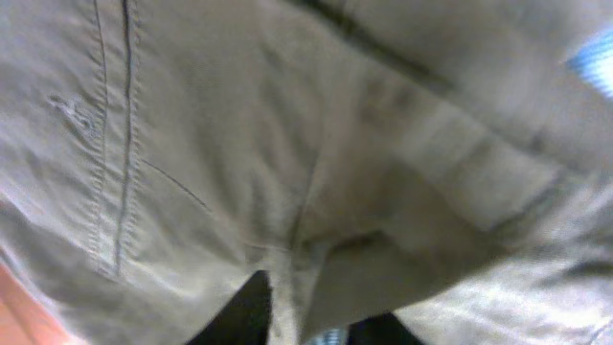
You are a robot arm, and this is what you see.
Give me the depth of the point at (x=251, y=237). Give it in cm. 10.9 cm
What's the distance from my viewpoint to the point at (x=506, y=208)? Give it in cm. 7.8 cm
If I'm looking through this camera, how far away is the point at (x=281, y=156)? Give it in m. 0.099 m
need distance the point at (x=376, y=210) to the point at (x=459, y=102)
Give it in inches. 1.5 in
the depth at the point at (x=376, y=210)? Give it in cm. 9.4 cm
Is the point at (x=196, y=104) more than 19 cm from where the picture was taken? no
